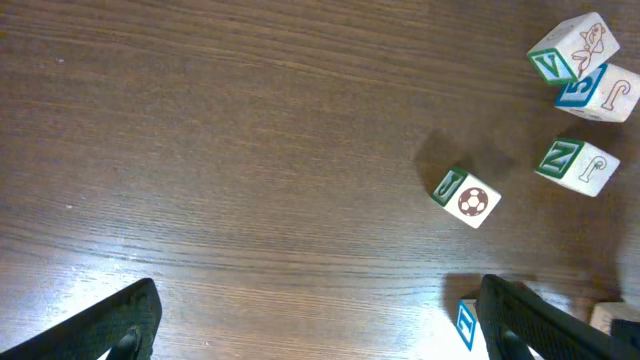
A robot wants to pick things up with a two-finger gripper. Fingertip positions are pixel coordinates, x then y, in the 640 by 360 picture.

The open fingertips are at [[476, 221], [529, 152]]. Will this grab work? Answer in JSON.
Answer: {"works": false, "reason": "slips"}

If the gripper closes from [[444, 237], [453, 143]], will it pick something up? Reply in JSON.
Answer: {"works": true}

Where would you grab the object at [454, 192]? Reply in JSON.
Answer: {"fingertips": [[444, 233], [483, 154]]}

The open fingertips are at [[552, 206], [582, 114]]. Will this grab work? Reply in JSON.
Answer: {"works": false, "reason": "blocked"}

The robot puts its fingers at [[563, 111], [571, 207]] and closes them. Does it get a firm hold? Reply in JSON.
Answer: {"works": false, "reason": "blocked"}

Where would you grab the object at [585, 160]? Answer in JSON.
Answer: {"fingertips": [[516, 161], [591, 200]]}

